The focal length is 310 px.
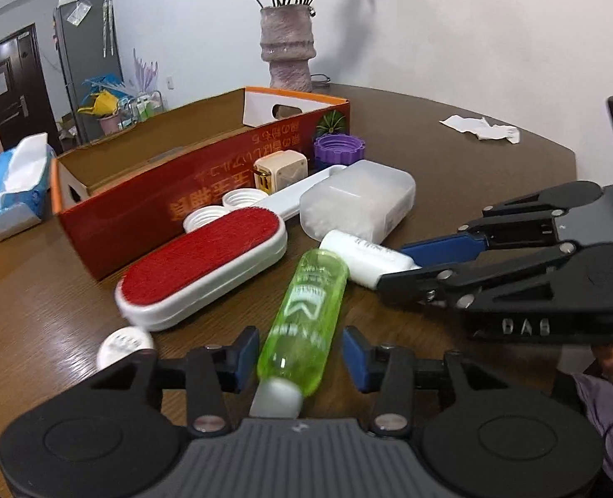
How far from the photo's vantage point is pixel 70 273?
228 mm

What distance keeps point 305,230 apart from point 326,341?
4.60 inches

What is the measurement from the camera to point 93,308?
7.72 inches

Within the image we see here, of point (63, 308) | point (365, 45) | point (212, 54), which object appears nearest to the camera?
point (63, 308)

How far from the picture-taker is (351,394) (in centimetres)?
14.7

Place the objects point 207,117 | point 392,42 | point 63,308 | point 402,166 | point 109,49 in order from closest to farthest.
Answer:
point 63,308 → point 402,166 → point 207,117 → point 392,42 → point 109,49

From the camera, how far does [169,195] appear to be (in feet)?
0.764

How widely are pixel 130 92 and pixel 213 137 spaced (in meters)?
2.052

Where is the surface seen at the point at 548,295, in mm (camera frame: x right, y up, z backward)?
(94, -17, -92)

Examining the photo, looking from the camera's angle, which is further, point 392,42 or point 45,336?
point 392,42

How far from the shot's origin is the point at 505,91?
0.521m

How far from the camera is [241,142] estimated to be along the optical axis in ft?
0.851

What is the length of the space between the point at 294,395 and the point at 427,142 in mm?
408

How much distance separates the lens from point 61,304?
0.198 meters

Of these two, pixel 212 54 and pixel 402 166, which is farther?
pixel 212 54

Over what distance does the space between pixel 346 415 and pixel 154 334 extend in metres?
0.128

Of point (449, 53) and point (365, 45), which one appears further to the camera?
point (365, 45)

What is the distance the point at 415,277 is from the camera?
15.4cm

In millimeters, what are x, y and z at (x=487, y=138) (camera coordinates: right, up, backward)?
(306, 188, -438)

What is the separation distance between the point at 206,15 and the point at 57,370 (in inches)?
60.49

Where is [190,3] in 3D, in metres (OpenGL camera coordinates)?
(-0.574, 1.241, -1.115)

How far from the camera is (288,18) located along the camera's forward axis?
568mm

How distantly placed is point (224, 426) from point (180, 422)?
103mm
